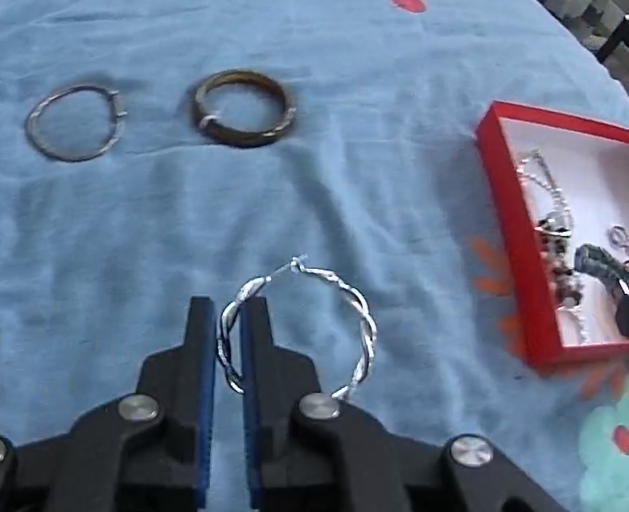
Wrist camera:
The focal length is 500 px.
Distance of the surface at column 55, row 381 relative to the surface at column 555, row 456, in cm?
Approximately 29.3cm
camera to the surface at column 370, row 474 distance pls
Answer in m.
Approximately 0.070m
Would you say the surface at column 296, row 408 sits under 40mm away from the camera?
No
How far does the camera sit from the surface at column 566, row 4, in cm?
Approximately 167.9cm
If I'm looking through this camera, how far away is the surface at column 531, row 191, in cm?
Approximately 37.6cm
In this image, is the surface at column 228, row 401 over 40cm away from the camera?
No
